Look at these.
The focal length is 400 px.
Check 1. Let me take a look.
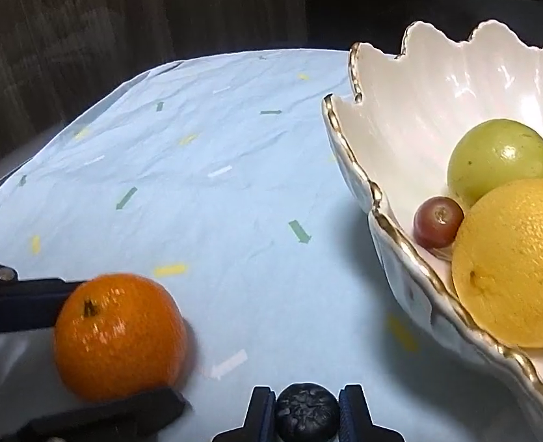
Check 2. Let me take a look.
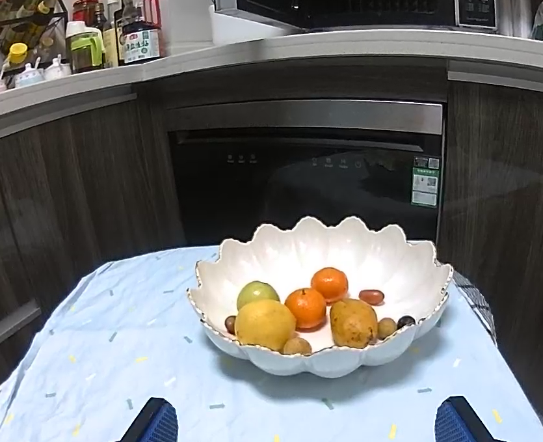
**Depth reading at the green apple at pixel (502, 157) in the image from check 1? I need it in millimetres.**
Around 132 mm

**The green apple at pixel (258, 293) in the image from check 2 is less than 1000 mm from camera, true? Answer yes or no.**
Yes

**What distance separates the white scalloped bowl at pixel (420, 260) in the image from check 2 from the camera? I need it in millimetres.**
Around 453 mm

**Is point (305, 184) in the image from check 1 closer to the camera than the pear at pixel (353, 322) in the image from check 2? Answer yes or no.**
Yes

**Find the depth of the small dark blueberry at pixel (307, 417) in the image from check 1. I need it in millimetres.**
Around 105 mm

